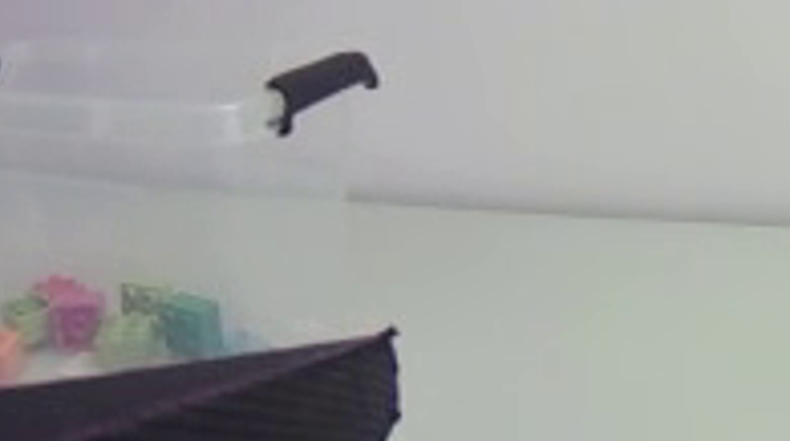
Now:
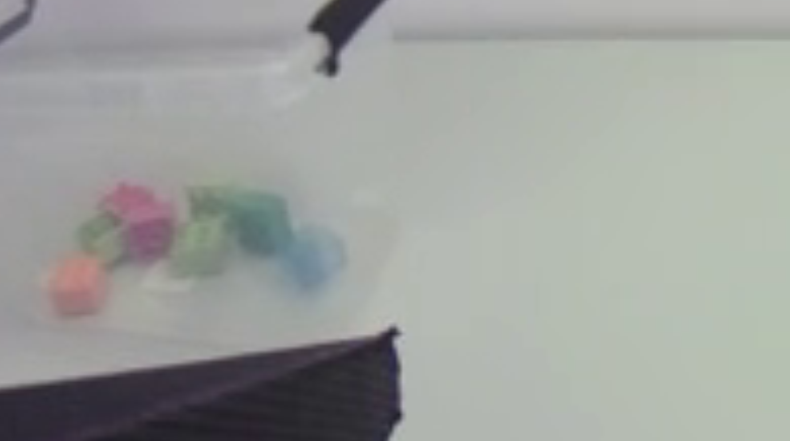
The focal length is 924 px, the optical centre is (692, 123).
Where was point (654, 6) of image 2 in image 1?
[616, 181]
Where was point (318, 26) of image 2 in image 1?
[275, 85]
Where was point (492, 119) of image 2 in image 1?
[443, 270]
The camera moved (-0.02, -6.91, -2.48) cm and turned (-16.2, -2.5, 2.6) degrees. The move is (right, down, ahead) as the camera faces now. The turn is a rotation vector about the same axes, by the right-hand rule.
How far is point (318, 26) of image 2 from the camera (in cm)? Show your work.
In image 1: (275, 85)
Lens distortion: too large to triangulate
Estimated depth ≈ 38.7 cm
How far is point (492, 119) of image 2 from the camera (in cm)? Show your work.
In image 1: (443, 270)
Lens distortion: too large to triangulate
Estimated depth ≈ 69.5 cm
